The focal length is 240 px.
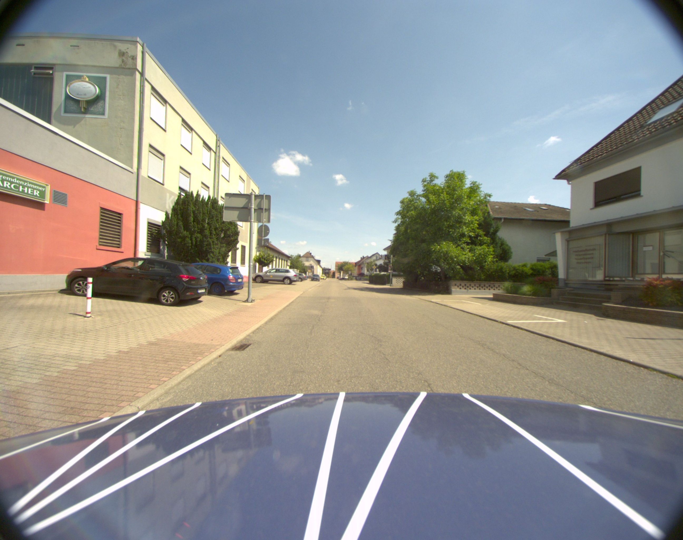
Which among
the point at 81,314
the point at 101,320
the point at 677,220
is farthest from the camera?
the point at 677,220

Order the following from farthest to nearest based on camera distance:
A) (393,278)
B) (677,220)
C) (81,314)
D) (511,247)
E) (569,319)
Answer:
(393,278), (511,247), (677,220), (569,319), (81,314)

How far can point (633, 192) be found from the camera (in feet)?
36.7

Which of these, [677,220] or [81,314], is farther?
[677,220]

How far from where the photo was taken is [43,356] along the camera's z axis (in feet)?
12.9

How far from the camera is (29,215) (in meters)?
7.26

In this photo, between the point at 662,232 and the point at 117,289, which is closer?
the point at 117,289

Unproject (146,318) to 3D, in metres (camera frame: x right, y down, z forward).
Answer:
(-5.47, 1.28, 6.70)

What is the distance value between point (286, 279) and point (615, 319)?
22055mm

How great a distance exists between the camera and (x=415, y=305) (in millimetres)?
12023

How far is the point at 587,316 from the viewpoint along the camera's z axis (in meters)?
8.41

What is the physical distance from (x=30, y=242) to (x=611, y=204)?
23734 mm

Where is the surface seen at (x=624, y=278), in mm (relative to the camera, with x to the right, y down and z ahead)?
(13252, 260, 11301)

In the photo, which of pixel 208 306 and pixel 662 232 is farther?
pixel 662 232

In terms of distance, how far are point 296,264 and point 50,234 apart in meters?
53.3

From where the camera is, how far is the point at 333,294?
15931 mm

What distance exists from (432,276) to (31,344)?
20.7 meters

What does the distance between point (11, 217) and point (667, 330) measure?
18264 millimetres

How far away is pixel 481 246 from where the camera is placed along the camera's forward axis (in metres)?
18.9

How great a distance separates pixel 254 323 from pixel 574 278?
1647 centimetres

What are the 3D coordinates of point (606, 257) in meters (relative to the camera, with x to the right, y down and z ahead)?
(12.53, -0.74, 11.39)

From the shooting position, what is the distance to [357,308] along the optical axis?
1070cm

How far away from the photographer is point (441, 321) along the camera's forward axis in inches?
322
